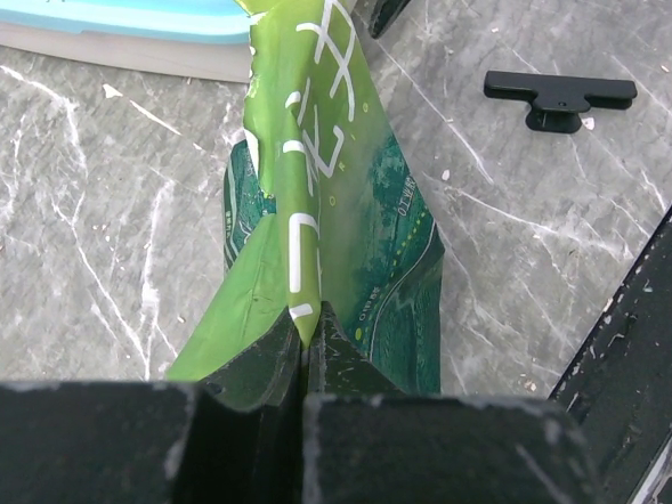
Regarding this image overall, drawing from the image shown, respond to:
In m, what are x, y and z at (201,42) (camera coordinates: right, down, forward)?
(-0.085, -0.132, 0.279)

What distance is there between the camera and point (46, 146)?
1.249 feet

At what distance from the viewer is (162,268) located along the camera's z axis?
335 mm

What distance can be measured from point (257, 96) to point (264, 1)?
37 millimetres

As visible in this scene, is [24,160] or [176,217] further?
[24,160]

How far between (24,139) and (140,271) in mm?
177

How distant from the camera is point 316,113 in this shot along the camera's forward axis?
0.145 metres

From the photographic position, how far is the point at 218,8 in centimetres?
26.7

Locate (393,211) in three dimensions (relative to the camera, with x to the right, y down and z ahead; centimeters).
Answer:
(2.4, -1.7, 18.6)

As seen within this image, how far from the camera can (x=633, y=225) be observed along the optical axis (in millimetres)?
293

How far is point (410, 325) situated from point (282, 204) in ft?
0.346

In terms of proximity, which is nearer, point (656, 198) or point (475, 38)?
point (656, 198)

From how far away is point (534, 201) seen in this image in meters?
0.307

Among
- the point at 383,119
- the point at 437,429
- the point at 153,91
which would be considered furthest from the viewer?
the point at 153,91

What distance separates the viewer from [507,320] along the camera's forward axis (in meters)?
0.289

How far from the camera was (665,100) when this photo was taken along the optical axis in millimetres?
312

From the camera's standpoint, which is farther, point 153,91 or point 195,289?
point 153,91

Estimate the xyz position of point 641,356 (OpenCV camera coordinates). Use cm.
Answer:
(18.7, 6.4, 27.1)

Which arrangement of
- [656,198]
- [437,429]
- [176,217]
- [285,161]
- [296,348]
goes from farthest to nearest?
1. [176,217]
2. [656,198]
3. [285,161]
4. [296,348]
5. [437,429]

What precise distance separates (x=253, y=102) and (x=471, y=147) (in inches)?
8.38

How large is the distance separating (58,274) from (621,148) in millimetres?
426

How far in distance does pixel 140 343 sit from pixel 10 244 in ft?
0.491

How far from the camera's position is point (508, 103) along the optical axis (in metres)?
0.328
